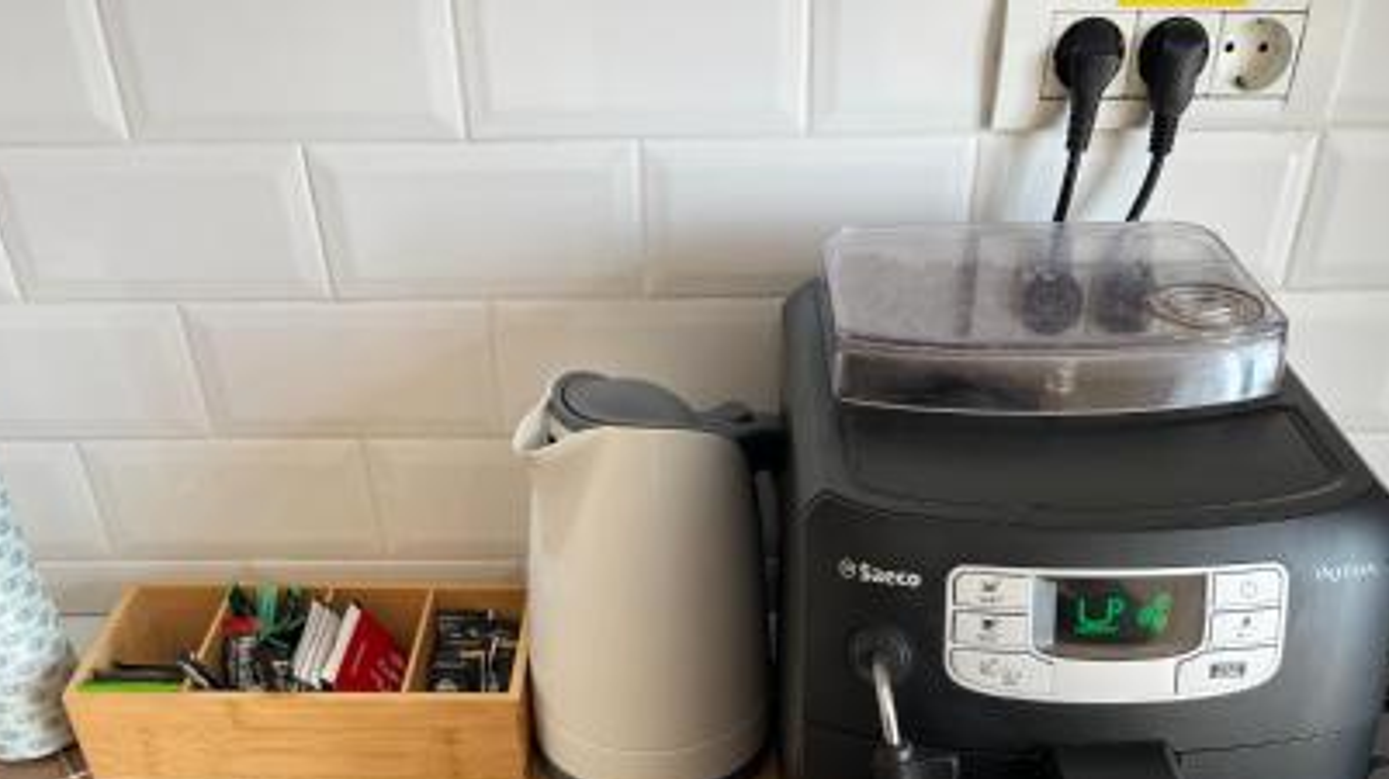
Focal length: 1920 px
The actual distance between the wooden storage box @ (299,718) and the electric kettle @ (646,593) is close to 210 millimeters.
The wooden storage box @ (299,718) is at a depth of 1002 millimeters.
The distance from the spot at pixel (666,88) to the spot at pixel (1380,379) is 414 millimeters.
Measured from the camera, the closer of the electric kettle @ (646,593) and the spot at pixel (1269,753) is the spot at pixel (1269,753).
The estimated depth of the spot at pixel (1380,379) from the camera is 1032 millimeters.
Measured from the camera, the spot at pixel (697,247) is 987 millimeters away.
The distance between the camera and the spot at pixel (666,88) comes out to 939 millimeters.
